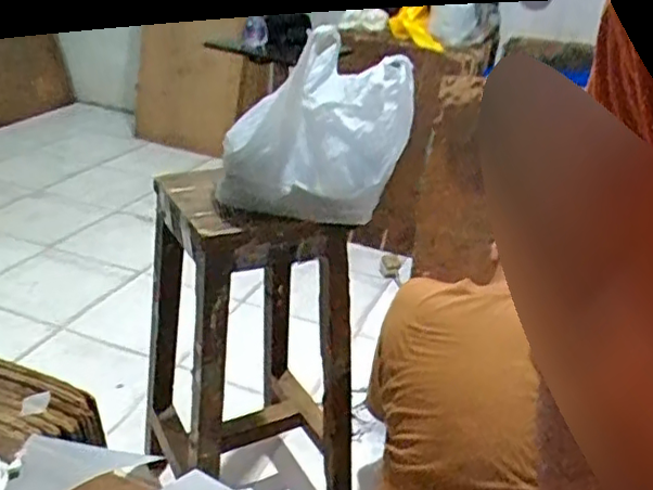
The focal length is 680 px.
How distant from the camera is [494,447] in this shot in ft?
3.84

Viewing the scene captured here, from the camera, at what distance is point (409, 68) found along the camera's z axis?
1.17 meters

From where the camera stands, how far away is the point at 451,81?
7.582 feet

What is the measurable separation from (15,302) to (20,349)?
0.16 m

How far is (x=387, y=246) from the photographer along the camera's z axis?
2618 mm

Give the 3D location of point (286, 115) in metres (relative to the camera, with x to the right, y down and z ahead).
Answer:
(-0.061, -0.199, 1.042)

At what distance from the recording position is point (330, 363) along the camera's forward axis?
1327 mm

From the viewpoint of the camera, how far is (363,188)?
113.4cm

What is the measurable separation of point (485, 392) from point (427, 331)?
0.15 m

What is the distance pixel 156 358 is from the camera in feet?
4.95

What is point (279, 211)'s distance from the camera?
1.09m

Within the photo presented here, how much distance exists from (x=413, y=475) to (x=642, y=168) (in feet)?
2.66

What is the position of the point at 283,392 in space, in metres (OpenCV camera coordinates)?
(-0.097, 0.335, 1.535)

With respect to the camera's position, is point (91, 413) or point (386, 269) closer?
point (91, 413)

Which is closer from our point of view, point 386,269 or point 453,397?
point 453,397

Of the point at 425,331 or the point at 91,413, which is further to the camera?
the point at 425,331

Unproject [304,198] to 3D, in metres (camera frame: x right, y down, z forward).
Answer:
(-0.036, -0.074, 1.088)

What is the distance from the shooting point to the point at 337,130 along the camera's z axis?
3.446 feet

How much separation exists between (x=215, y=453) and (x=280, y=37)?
149.3 centimetres

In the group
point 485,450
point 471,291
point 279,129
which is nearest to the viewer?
point 279,129

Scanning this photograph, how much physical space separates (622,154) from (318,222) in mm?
633

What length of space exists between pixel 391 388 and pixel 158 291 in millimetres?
502

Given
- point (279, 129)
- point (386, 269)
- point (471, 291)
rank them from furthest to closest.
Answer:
point (386, 269) → point (471, 291) → point (279, 129)
